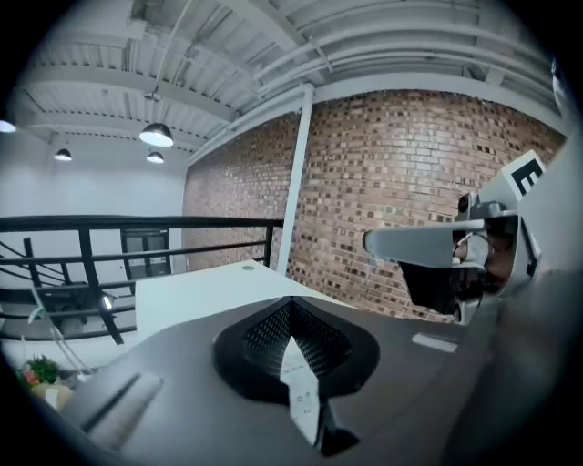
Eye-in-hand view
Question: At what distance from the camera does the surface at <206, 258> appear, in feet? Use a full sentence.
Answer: The distance between the camera and the surface at <206, 258> comes out to 10.2 feet.

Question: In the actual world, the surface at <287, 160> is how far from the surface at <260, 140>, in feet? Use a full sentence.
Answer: The segment joining the surface at <287, 160> and the surface at <260, 140> has a length of 2.4 feet.

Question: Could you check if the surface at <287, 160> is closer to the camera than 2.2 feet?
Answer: nope

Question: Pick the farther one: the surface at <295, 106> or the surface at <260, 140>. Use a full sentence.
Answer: Between the surface at <295, 106> and the surface at <260, 140>, the one lying at greater depth is the surface at <260, 140>.

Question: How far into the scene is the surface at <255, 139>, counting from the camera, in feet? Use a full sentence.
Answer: The surface at <255, 139> appears at a camera distance of 6.1 feet.

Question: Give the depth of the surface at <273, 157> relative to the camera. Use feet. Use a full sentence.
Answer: The surface at <273, 157> appears at a camera distance of 5.3 feet.

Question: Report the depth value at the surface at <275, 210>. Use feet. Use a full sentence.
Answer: The distance between the camera and the surface at <275, 210> comes out to 5.2 feet.

